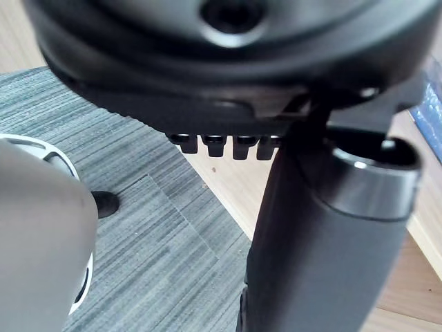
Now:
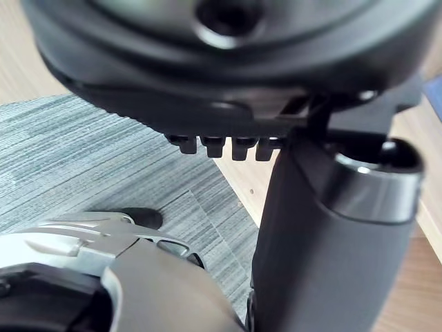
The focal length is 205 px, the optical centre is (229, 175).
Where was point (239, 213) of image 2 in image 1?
[205, 195]
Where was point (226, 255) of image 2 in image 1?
[193, 239]
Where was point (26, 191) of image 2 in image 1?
out of view
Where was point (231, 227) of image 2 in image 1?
[196, 210]
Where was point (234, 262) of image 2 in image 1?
[202, 245]
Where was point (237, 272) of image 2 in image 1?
[207, 255]
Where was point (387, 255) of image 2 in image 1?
moved
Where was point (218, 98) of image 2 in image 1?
on the gripper
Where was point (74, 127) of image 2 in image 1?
[11, 112]
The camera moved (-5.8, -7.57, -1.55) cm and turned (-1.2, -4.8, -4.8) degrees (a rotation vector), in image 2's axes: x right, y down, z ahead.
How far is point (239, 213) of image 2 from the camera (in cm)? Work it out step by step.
Same point in image 1: (205, 195)
Lens distortion: small
Without the rotation = (205, 195) rotated by (1.2, 4.8, 4.8) degrees = (221, 189)
Shift in y = 189 - 213 = -24 px
Pixels from centre = 189 - 175 = 14 px
Depth = (focal length * move down - pixels from centre * move ahead) / shift = (205 * (-7.57) - 14 * (-1.55)) / (-24) = (-1551.85 - (-21.7)) / (-24) = -1530.15 / (-24) = 63.8 cm
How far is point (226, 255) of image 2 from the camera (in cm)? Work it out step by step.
Same point in image 1: (193, 239)
Lens distortion: small
Without the rotation = (193, 239) rotated by (1.2, 4.8, 4.8) degrees = (206, 231)
Shift in y = 231 - 255 = -24 px
Pixels from centre = 231 - 175 = 56 px
Depth = (focal length * move down - pixels from centre * move ahead) / shift = (205 * (-7.57) - 56 * (-1.55)) / (-24) = (-1551.85 - (-86.8)) / (-24) = -1465.05 / (-24) = 61.0 cm
